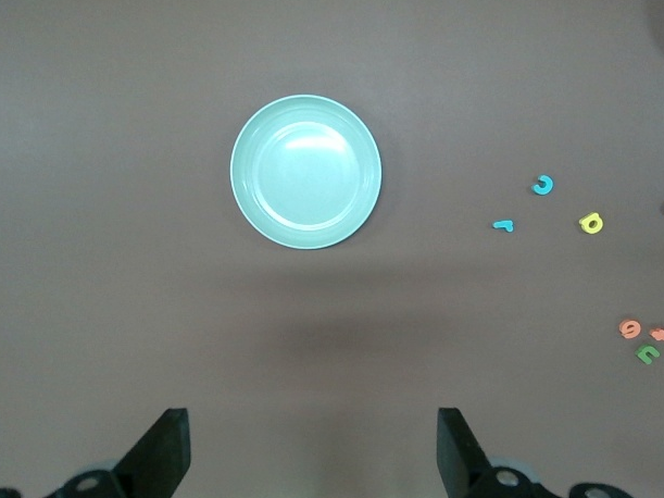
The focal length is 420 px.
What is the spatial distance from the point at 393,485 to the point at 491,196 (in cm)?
46.3

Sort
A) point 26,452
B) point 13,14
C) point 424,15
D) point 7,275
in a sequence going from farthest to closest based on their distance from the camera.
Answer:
point 26,452 > point 7,275 > point 13,14 > point 424,15

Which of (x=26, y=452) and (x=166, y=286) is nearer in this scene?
(x=166, y=286)

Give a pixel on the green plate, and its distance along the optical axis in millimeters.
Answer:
(305,172), 567 millimeters

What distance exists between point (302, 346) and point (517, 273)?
32.2 cm

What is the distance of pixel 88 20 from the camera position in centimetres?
56.1

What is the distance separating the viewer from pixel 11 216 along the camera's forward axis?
2.016 ft

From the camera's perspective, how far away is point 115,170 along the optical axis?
0.592 metres

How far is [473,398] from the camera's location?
0.611m

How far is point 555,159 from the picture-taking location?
54.9cm

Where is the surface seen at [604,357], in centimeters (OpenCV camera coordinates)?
(39.2, 15.5, 58.8)

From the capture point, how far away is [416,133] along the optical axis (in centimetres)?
55.6

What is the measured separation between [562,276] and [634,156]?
0.180 m

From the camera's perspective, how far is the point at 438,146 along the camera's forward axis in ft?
1.828

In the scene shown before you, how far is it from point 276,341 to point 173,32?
1.450 feet

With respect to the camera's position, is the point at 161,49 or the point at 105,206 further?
the point at 105,206

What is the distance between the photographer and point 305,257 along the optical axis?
0.594 m

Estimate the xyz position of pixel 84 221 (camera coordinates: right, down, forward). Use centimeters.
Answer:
(-35.5, -3.9, 60.8)
